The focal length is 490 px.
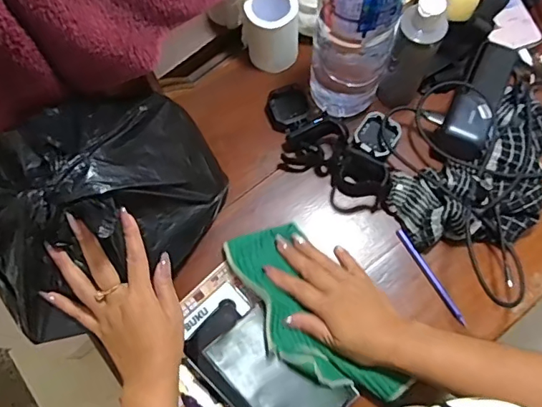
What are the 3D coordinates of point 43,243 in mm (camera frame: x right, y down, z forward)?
(-215, 38, 463)

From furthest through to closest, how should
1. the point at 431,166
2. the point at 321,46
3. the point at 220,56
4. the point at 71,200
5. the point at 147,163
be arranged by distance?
the point at 220,56, the point at 431,166, the point at 321,46, the point at 147,163, the point at 71,200

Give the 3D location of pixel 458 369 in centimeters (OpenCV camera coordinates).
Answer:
(17.4, 15.3, 46.2)

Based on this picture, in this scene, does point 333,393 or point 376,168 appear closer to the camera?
point 333,393

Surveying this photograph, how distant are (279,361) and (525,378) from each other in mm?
233

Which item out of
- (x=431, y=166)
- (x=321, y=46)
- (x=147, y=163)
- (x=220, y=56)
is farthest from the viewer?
(x=220, y=56)

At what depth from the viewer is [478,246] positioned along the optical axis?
1.968 ft

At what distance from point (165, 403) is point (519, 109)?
1.726 feet

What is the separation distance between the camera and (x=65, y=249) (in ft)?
1.53

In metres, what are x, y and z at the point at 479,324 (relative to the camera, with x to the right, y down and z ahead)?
(0.240, 0.139, 0.575)

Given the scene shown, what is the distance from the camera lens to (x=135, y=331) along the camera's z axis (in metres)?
0.47

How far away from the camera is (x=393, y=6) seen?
455 millimetres

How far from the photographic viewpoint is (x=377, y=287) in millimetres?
583

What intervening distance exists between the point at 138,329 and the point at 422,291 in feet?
1.07

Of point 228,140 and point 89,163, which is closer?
point 89,163

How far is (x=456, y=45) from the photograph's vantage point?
61.8cm

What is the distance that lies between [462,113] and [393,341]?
0.28m

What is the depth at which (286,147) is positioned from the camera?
0.64 meters

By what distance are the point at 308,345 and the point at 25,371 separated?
1168 mm

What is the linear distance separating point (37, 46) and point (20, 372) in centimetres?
125.4

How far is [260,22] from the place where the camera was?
0.59 metres

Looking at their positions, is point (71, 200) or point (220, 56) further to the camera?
point (220, 56)

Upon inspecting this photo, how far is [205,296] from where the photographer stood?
58.6 cm
